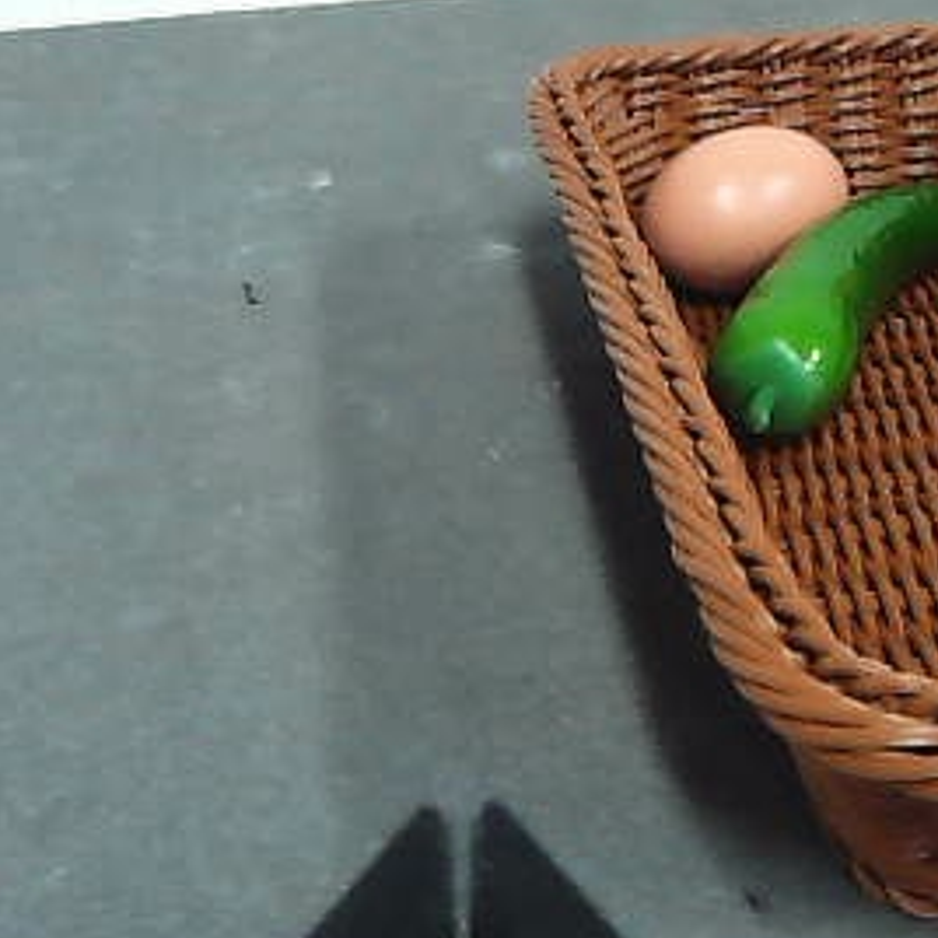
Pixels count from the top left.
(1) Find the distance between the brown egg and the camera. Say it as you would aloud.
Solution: Sixteen inches.
